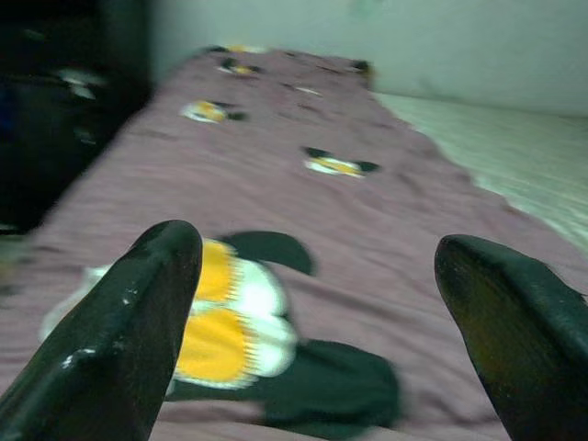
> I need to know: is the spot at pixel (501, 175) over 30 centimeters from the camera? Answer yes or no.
Yes
